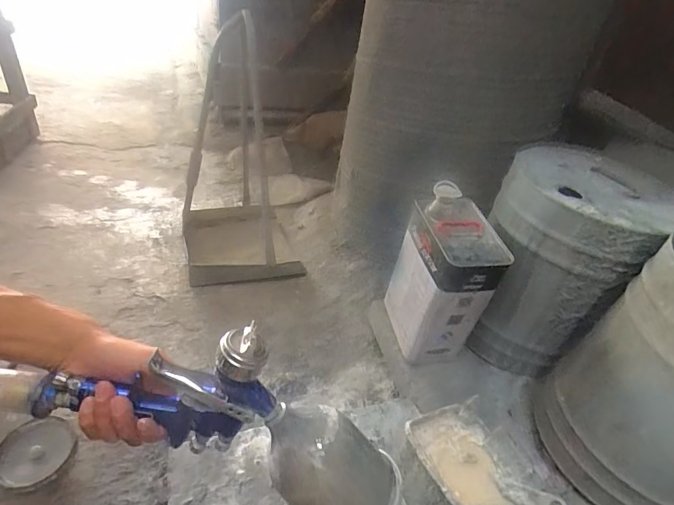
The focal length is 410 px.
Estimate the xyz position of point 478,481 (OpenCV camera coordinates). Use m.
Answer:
(0.165, 0.269, 0.496)

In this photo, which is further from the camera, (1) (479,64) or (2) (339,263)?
(2) (339,263)

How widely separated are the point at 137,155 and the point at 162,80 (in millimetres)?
1054

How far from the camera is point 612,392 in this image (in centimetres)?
54.8

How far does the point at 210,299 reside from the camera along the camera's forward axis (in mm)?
899

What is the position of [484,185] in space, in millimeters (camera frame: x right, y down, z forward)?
(312, -143, 895)

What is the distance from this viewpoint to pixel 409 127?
2.791 feet

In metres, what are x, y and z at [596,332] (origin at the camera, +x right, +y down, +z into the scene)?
(0.367, 0.114, 0.608)

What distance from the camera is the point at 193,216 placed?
1114 mm

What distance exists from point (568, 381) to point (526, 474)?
200 millimetres

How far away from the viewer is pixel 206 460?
55.4cm

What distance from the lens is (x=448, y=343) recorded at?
743mm

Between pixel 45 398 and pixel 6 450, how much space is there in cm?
34.2

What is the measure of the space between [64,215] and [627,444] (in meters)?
1.27

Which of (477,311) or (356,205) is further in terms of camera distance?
(356,205)

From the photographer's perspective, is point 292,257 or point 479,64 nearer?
point 479,64

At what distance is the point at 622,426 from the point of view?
540 mm

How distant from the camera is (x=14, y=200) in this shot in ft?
3.58

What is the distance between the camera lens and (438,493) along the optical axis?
48.8 cm

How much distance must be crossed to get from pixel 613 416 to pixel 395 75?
668mm

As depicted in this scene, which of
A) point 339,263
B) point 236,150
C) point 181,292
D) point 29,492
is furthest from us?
point 236,150

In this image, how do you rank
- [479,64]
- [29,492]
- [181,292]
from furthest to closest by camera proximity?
[181,292] > [479,64] > [29,492]

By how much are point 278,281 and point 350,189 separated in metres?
0.29
